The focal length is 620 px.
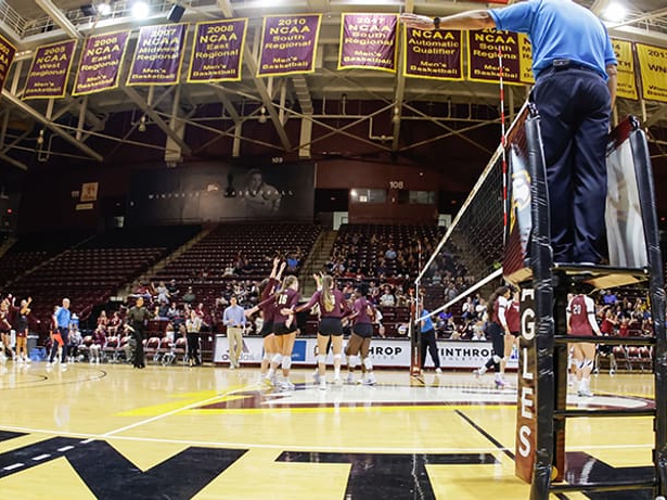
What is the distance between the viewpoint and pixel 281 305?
9922 millimetres

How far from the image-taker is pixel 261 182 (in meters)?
30.4

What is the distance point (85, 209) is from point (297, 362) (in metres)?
19.9

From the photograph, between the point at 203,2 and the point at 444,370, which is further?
the point at 203,2

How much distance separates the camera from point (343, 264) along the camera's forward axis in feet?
80.6

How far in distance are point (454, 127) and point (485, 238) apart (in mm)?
23848

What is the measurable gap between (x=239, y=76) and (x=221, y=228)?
46.4 feet

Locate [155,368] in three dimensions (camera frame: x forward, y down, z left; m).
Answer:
(16.69, 3.06, 4.53)

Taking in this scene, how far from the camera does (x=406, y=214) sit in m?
29.4

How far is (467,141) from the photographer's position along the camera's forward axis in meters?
29.0

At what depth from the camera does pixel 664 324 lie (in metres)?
2.37

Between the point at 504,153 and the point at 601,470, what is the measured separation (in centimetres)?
180

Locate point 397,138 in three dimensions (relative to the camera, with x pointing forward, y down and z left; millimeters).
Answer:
(27658, -4984, -2926)

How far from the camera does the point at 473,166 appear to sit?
29.6 meters

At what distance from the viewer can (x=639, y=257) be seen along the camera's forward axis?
2618 millimetres

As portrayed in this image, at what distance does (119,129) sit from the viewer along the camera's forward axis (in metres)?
32.1

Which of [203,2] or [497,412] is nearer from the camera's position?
[497,412]

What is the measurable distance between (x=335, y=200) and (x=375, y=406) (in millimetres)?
23467

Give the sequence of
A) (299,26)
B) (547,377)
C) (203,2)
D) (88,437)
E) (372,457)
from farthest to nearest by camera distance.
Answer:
(203,2)
(299,26)
(88,437)
(372,457)
(547,377)

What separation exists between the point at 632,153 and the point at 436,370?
1241 centimetres

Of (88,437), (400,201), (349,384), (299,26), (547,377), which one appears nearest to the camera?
(547,377)

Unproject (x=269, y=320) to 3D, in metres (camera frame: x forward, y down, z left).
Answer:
(10.34, 1.15, 1.01)
